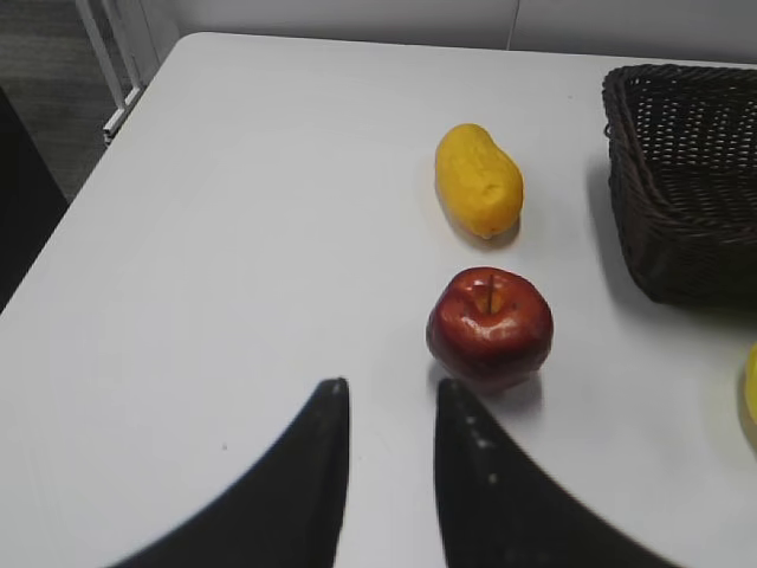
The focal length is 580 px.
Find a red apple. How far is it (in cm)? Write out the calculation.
Pixel: (490, 328)
Edge pixels: (442, 295), (542, 362)
Span in the image = √((542 - 442)² + (362 - 295)²) = 120 px
True span ≈ 6.7 cm
Depth = focal length × true span / span in the image = 580 × 6.7 / 120 = 32.4 cm
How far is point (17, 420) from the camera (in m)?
0.35
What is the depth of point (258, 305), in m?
0.41
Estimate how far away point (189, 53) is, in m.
0.62
